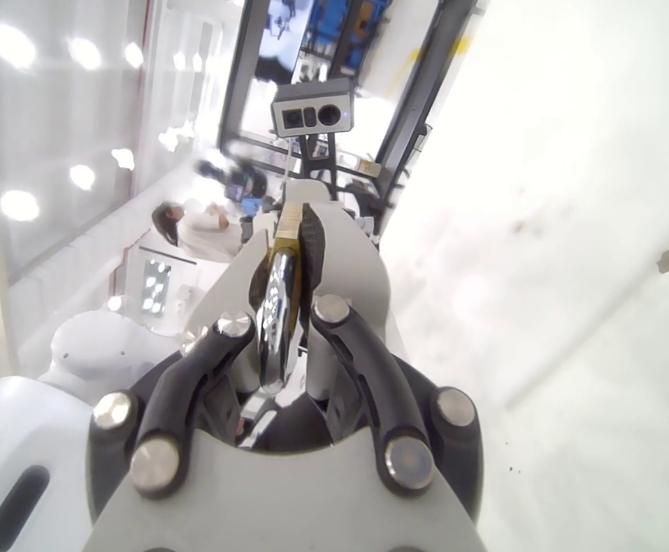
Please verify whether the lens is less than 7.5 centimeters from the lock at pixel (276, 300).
No.
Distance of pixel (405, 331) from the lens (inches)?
Around 19.0 inches.
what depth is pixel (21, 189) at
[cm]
Around 327.4 centimeters.
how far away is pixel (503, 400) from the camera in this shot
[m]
Around 0.293 meters.
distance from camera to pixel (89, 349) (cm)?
Around 40.1 centimeters.
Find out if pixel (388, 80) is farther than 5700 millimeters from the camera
No.
